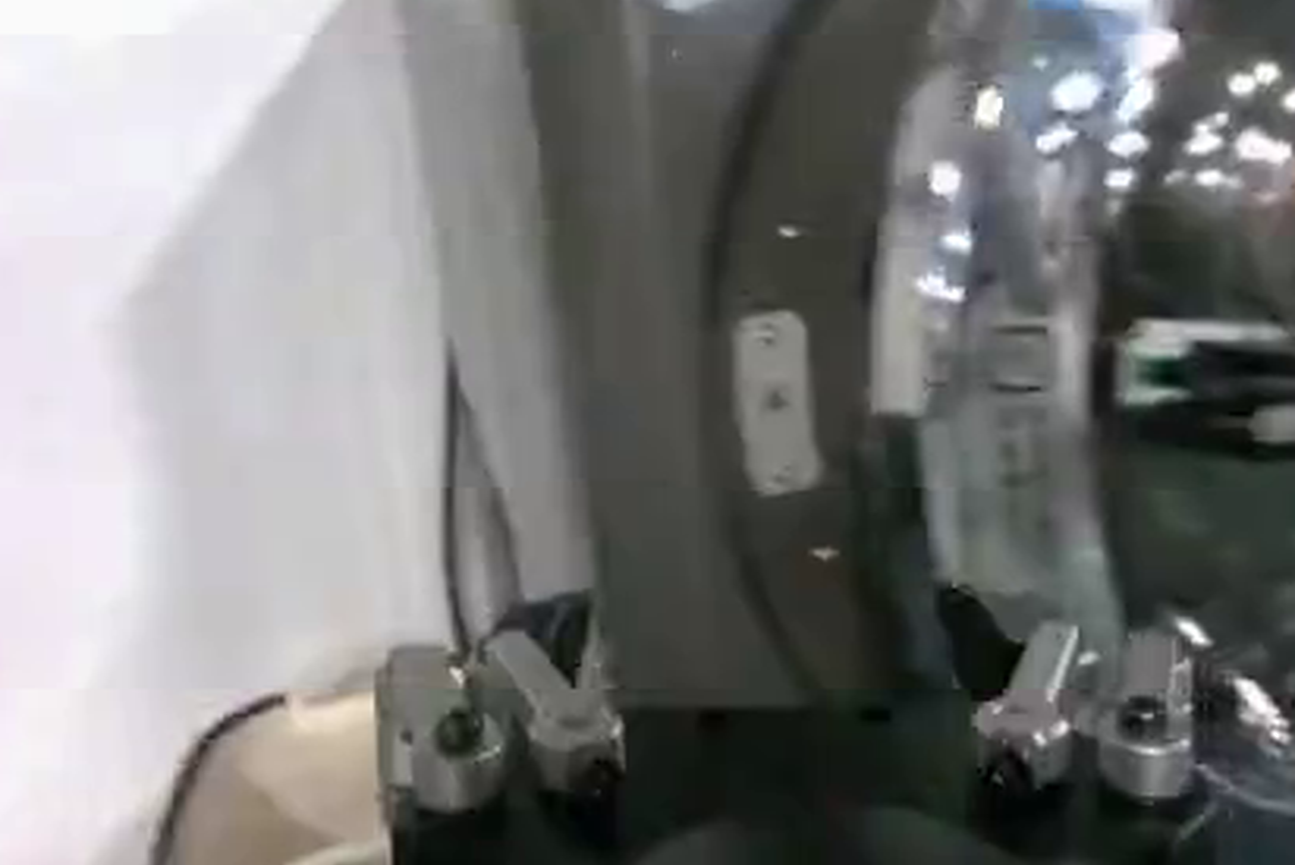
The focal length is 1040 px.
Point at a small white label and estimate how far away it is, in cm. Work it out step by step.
Position in the image: (771, 338)
Edges: (765, 316), (785, 491)
Apparent span = sqrt((785 - 765)**2 + (491 - 316)**2) = 176 px
Real span ~ 8.2 cm
Distance = focal length * real span / apparent span = 1040 * 8.2 / 176 = 48.5 cm
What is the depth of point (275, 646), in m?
1.227
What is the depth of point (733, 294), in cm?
46.7
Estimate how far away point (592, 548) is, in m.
0.485
